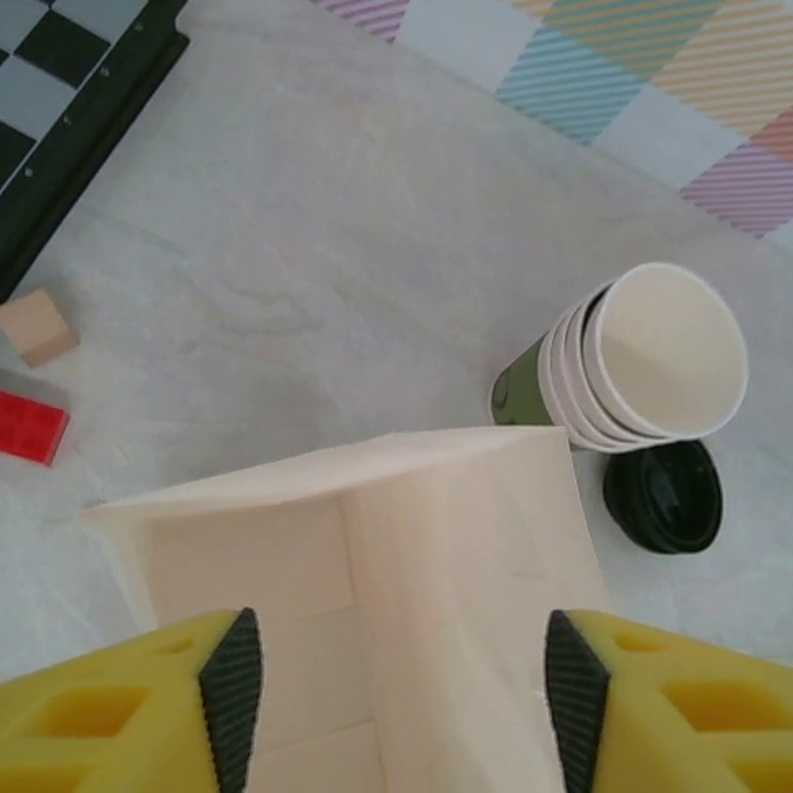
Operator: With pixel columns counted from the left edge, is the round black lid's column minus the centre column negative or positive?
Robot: positive
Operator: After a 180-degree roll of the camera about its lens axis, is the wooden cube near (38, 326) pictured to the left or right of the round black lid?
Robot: right
